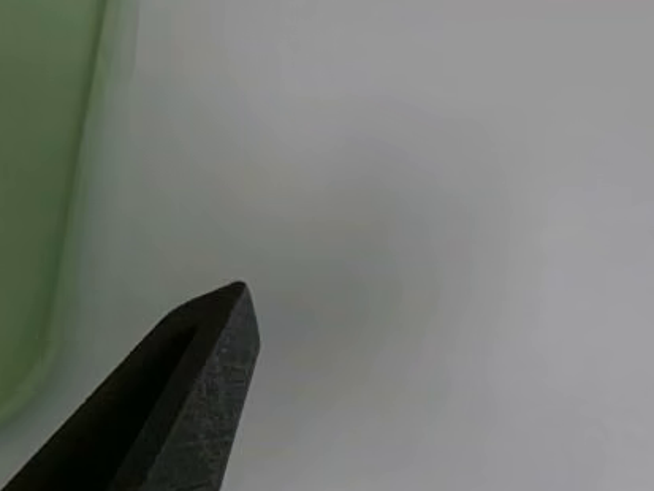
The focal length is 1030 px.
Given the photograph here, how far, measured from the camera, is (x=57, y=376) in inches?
11.88

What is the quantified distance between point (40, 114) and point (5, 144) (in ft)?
0.041

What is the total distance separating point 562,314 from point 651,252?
3.6 centimetres

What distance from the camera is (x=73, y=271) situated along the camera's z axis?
0.309 m

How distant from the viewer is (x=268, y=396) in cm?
30.3

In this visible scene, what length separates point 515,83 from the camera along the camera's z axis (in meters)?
0.329

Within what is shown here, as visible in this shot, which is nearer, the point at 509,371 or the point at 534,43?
the point at 509,371

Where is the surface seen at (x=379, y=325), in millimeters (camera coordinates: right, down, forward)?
(16, 24, 309)

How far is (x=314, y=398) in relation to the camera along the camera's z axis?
303 mm

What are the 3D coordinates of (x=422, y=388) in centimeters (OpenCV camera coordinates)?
(2.8, 4.2, 30.5)

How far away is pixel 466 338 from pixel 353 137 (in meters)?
0.070

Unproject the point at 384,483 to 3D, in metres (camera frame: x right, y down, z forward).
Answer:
(0.017, 0.069, 0.298)

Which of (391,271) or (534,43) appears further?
(534,43)

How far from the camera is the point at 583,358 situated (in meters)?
0.309

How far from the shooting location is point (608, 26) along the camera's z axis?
0.335 metres

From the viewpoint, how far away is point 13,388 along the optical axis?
0.983 ft

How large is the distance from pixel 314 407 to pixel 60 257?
81 millimetres

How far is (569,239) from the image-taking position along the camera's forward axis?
0.317 m

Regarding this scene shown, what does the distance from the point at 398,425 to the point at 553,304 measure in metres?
0.061

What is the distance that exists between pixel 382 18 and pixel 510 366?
11.5 centimetres

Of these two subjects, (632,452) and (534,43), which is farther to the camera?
(534,43)
